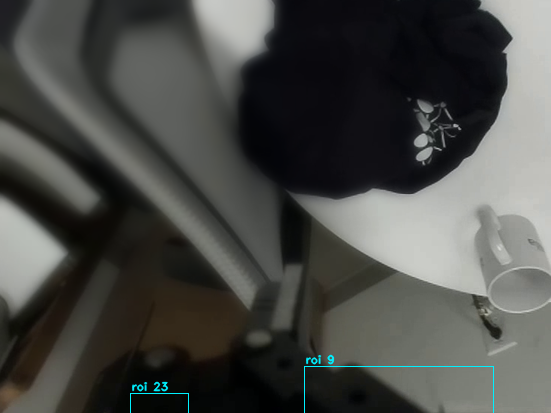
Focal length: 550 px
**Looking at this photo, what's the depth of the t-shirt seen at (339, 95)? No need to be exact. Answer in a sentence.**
From the lens, the t-shirt seen at (339, 95) is about 52 centimeters away.

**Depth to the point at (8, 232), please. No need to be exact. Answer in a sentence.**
The image puts the point at (8, 232) at a depth of 108 centimeters.

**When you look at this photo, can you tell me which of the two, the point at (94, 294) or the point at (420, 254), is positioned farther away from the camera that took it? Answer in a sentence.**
Of the point at (94, 294) and the point at (420, 254), the one sitting further away is the point at (94, 294).

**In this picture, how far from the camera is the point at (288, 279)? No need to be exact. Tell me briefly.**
The point at (288, 279) sits 15 centimeters from the camera.

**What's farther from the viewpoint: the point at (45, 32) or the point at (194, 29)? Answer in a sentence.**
Between the point at (45, 32) and the point at (194, 29), the greater distance from the camera belongs to the point at (194, 29).

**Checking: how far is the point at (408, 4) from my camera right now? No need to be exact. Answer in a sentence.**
The distance between the lens and the point at (408, 4) is 53 centimeters.

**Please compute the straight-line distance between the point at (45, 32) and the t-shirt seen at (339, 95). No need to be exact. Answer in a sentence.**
The vector from the point at (45, 32) to the t-shirt seen at (339, 95) has a length of 26 centimeters.

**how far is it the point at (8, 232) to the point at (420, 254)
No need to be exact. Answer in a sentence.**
distance from the point at (8, 232) to the point at (420, 254) is roughly 77 centimeters

